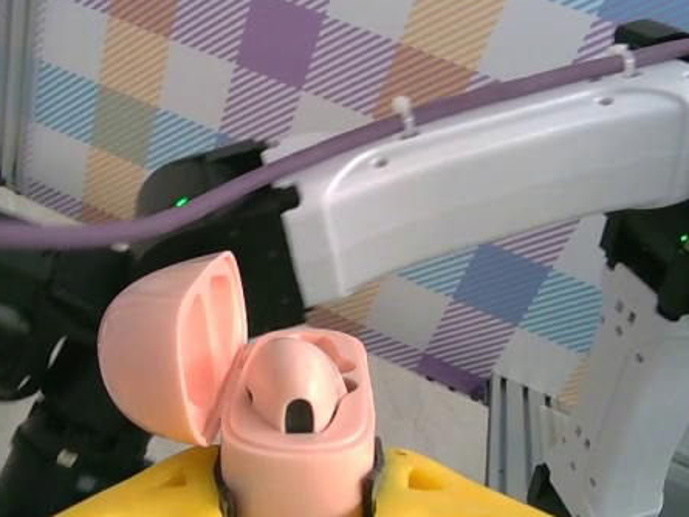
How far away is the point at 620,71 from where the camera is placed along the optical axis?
0.846ft

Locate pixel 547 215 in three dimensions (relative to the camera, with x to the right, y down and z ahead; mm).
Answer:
(85, -18, 263)

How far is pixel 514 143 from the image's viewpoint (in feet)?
0.789

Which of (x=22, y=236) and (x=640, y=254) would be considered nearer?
(x=22, y=236)

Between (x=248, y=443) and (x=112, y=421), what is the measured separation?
205 mm

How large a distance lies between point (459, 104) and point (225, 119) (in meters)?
0.548

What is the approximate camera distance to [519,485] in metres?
0.643

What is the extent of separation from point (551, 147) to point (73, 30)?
70.9cm

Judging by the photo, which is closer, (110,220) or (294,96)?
(294,96)

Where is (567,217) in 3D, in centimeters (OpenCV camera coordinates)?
(9.4, -1.7, 26.6)

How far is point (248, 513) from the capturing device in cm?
7.3

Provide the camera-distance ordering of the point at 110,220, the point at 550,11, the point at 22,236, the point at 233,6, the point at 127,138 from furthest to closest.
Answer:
the point at 110,220 → the point at 127,138 → the point at 233,6 → the point at 550,11 → the point at 22,236

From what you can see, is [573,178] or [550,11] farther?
[550,11]

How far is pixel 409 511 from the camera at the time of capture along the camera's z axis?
0.228ft

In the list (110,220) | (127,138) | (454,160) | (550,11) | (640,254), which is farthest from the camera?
(110,220)

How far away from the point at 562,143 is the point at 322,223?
100mm

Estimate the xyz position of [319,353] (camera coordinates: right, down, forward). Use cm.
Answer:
(-0.3, 1.3, 8.1)

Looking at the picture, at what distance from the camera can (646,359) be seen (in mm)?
339

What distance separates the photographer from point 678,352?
33.3cm

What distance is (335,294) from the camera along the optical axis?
0.248m

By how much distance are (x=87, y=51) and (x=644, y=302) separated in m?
0.713

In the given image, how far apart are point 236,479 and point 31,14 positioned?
0.841 m

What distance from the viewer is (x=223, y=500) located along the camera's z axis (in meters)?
0.070
